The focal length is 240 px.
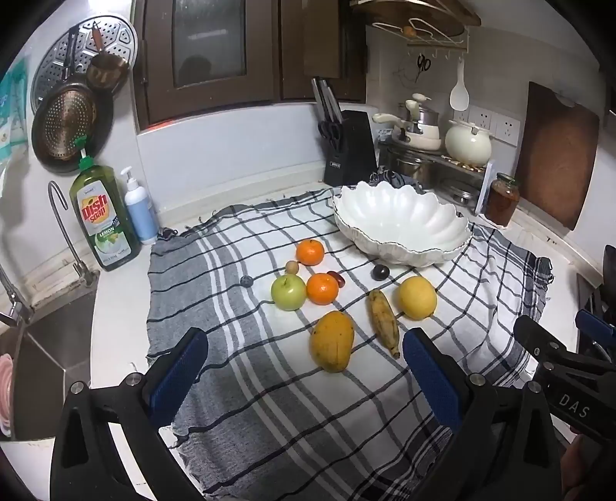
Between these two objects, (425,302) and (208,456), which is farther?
(425,302)

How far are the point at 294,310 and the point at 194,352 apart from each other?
24.4cm

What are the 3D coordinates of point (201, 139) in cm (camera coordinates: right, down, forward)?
(-25.3, -30.0, 48.6)

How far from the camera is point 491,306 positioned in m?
0.30

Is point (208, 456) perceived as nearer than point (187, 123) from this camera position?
Yes

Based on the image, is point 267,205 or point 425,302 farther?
point 267,205

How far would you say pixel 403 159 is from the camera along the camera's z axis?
67.4 cm

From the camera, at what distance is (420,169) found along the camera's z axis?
0.66 meters

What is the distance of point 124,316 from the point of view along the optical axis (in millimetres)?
312

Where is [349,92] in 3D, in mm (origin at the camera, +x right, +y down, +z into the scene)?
(160, -614, 690)

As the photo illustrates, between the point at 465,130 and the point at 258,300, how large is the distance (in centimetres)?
71.3

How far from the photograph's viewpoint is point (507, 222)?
20.22 inches

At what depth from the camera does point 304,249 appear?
0.39 metres

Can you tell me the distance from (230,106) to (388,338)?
2.043 ft

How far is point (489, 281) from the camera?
1.114ft

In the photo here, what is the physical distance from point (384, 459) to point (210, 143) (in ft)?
2.22

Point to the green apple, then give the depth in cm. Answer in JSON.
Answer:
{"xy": [289, 293], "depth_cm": 30.8}

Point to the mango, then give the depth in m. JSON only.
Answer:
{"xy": [333, 341], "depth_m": 0.254}

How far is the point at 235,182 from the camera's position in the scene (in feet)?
1.97
